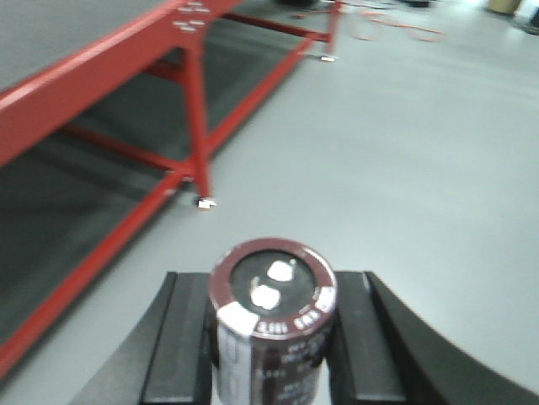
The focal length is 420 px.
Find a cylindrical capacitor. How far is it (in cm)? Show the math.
Pixel: (272, 286)
Edge pixels: (216, 321), (330, 321)
Apparent size = 330 - 216 = 114 px
Actual size: about 2.7 cm
Distance = focal length * actual size / apparent size = 420 * 2.7 / 114 = 9.9 cm
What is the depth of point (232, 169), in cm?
174.4
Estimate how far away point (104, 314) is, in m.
1.257
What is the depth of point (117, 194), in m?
1.596
